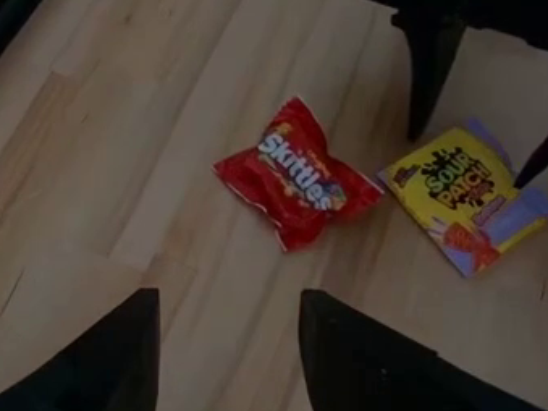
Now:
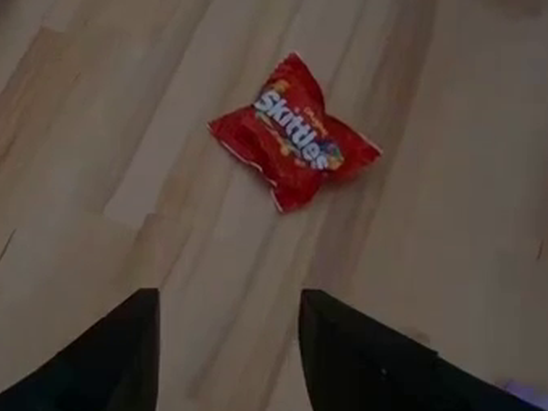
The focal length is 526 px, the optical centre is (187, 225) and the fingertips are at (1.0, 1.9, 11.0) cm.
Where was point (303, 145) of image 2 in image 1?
[306, 186]
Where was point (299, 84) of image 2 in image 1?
[302, 127]
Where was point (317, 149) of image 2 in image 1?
[320, 190]
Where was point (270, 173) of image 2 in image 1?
[275, 214]
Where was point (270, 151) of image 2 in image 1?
[274, 192]
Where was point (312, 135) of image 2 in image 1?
[315, 176]
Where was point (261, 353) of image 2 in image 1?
[266, 393]
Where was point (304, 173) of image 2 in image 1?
[308, 214]
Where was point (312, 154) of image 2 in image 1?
[316, 195]
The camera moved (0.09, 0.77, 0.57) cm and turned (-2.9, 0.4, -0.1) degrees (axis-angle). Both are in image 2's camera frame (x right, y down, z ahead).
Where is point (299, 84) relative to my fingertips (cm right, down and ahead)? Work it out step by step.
Match in image 1: (302, 127)
Lens distortion: small
With the camera's turn undone = (302, 127) rotated by (2.9, -0.4, 0.1) degrees = (300, 100)
Shift in y = 100 - 84 = 16 px
Pixels from centre = 100 - 225 = -125 px
Depth = (focal length * move down - pixels from centre * move ahead) / shift = (526 * 0.77 - (-125) * 0.57) / 16 = (405.02 - (-71.25)) / 16 = 476.27 / 16 = 29.8 cm
Right of the camera = (x - centre x) * depth / focal length = (299 - 187) * 29.8 / 526 = 6.3 cm
Down from the camera = (y - centre y) * depth / focal length = (84 - 225) * 29.8 / 526 = -8.0 cm
From the fingertips = (right, down, depth) - fingertips = (6.3, -8.0, 29.8) - (1.0, 1.9, 11.0) = (5.3, -9.9, 18.8) cm
If I closed now, would that point be between the fingertips? no
